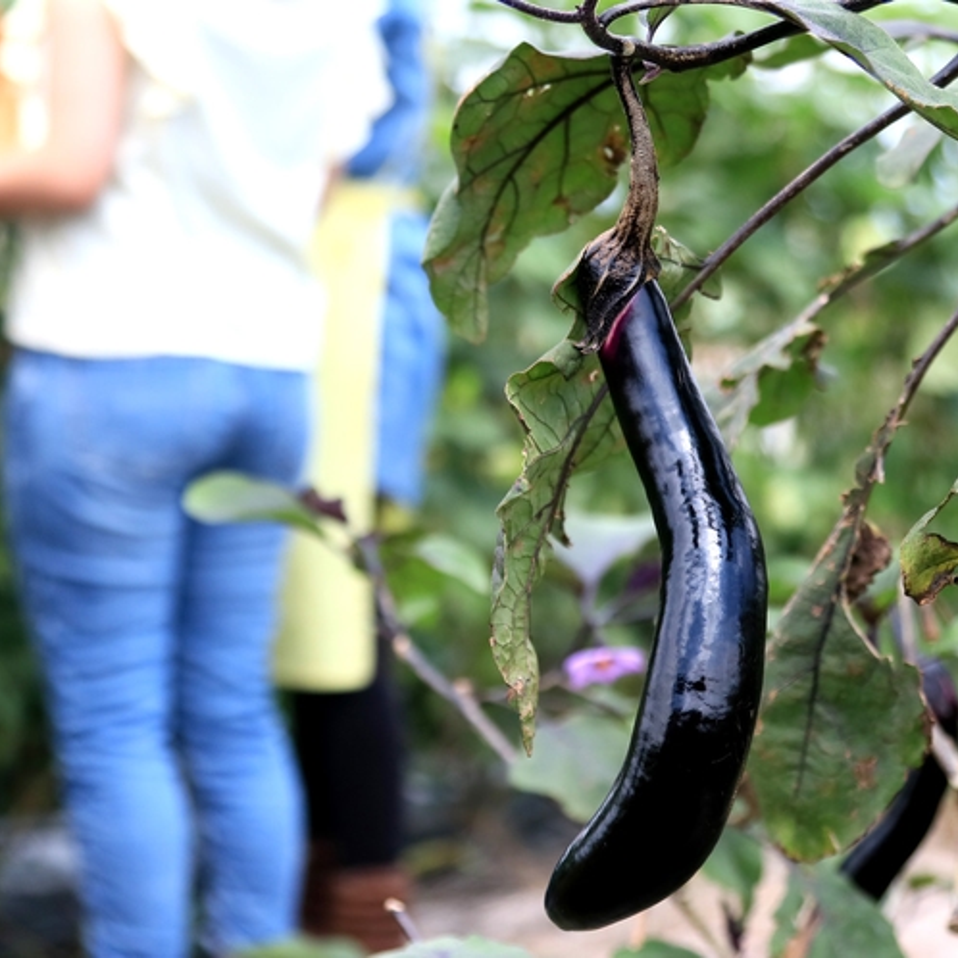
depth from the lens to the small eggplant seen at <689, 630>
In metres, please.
0.772 m or so.

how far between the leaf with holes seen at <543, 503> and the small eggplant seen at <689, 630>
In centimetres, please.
My estimate is 8.8 cm.

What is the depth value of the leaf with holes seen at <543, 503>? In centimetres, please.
Approximately 84.2 cm.

